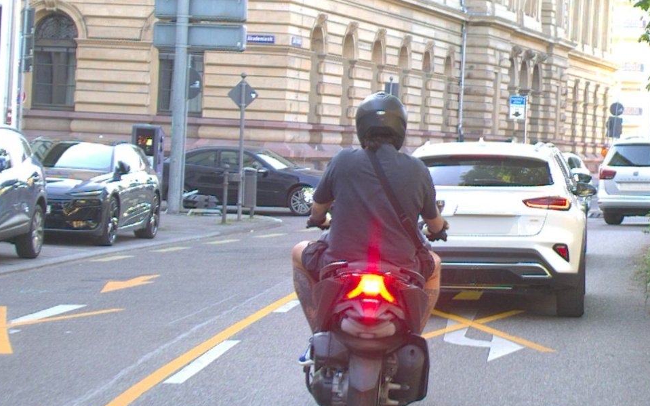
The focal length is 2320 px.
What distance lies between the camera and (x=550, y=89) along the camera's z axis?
75956mm

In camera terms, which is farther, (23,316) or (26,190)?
(26,190)

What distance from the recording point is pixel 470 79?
3046 inches

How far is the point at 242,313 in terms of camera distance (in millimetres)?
19096

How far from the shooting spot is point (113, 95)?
191 ft

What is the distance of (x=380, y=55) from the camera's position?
6424 cm

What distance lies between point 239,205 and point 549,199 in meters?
26.4

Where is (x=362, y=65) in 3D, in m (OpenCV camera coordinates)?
(1.02, -3.66, 62.38)

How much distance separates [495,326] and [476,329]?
38cm

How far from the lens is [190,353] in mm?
15707

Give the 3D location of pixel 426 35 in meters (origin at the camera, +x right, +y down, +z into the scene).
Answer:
(3.06, -5.01, 69.84)

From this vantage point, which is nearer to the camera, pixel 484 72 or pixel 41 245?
pixel 41 245

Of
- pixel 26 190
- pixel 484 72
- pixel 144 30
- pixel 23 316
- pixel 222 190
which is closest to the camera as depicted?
pixel 23 316

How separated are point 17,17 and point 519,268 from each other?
27.7 meters

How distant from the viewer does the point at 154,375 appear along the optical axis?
14.3 metres

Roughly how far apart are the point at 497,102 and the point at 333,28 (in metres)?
19.8

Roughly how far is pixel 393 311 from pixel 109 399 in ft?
8.93

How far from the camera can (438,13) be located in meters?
71.5

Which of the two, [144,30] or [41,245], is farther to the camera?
[144,30]

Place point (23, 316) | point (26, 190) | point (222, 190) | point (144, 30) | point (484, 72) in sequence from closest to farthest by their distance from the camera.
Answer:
point (23, 316) < point (26, 190) < point (222, 190) < point (144, 30) < point (484, 72)

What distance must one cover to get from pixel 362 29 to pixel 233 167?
14494 millimetres

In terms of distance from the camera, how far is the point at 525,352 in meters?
16.1

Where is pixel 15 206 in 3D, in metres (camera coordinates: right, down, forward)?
(-3.51, 0.04, 26.47)
